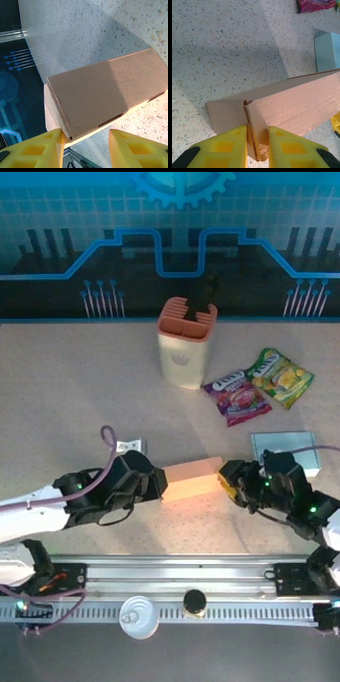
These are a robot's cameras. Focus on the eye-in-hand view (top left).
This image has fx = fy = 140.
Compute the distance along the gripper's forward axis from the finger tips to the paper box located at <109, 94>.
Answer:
1 cm.
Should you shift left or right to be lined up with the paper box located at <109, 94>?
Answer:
Right.
